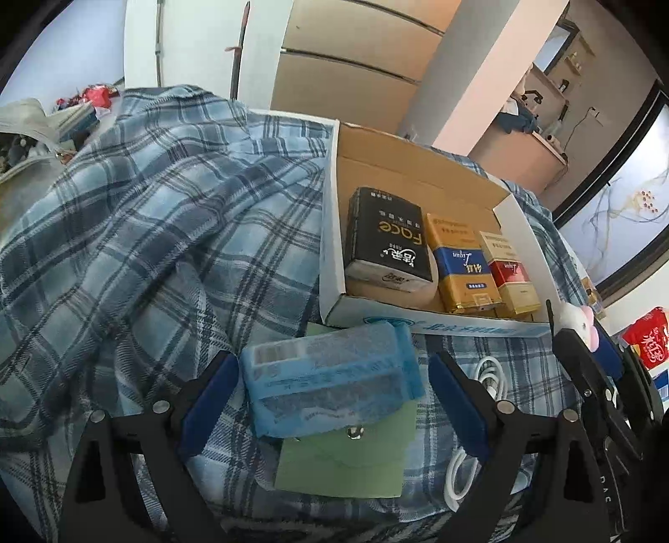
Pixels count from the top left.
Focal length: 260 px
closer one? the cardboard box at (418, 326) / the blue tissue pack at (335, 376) The blue tissue pack
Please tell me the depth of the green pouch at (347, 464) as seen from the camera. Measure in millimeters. 107 millimeters
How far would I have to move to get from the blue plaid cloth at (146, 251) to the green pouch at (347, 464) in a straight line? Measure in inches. 6.1 inches
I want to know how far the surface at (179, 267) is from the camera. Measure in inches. 4.8 inches
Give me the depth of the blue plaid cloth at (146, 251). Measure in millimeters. 113 millimeters
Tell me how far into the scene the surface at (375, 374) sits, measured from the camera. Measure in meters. 0.108 meters
